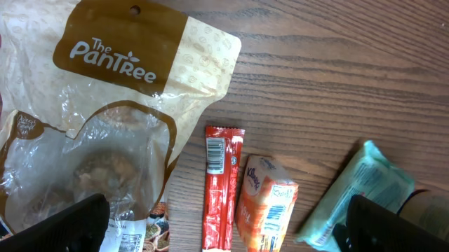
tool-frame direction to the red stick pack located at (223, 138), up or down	down
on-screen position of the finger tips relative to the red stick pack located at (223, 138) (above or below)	below
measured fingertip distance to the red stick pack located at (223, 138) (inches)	4.1
